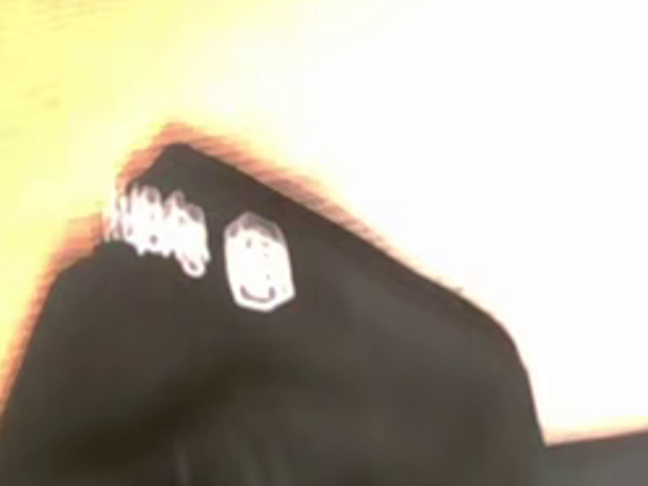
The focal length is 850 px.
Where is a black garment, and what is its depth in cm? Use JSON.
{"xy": [262, 450], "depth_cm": 25.8}
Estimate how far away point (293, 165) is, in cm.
27.7
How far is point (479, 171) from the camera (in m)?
0.27
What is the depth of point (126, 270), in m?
0.27
